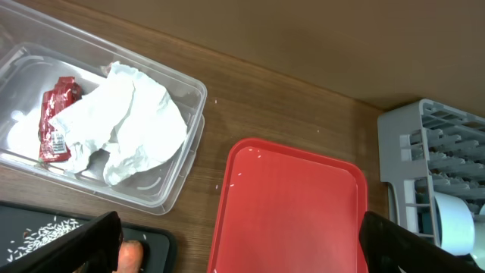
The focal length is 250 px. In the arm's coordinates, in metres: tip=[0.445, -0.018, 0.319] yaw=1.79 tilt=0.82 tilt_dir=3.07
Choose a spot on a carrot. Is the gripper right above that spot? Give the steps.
Carrot: at (130, 257)
Where the gripper would land: (181, 219)
Gap right in the picture: about -0.065 m
Gap up in the picture: about -0.050 m
Picture right, in the arm's axes = (cos(yaw), sin(yaw)) = (cos(1.79), sin(1.79)) = (-0.217, 0.976)
Picture up, in the arm's axes = (-sin(yaw), cos(yaw)) = (-0.976, -0.217)
Move = gap right * picture right + gap up * picture up = -0.065 * (-0.217, 0.976) + (-0.050) * (-0.976, -0.217) = (0.063, -0.053) m
Goal = tip + move = (0.445, -0.018) + (0.063, -0.053) = (0.508, -0.071) m
Distance to move = sqrt(0.063^2 + (-0.053)^2) = 0.082 m
Lined up (within 0.02 m)? 0.082 >= 0.02, so no
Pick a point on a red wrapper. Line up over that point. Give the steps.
Red wrapper: at (63, 95)
Where the gripper would land: (181, 219)
Gap right in the picture: about -0.189 m
Gap up in the picture: about 0.172 m
Picture right, in the arm's axes = (cos(yaw), sin(yaw)) = (cos(1.79), sin(1.79)) = (-0.217, 0.976)
Picture up, in the arm's axes = (-sin(yaw), cos(yaw)) = (-0.976, -0.217)
Move = gap right * picture right + gap up * picture up = -0.189 * (-0.217, 0.976) + 0.172 * (-0.976, -0.217) = (-0.127, -0.222) m
Goal = tip + move = (0.445, -0.018) + (-0.127, -0.222) = (0.318, -0.240) m
Distance to move = sqrt((-0.127)^2 + (-0.222)^2) = 0.256 m
Already lined up (within 0.02 m)? 0.256 >= 0.02, so no
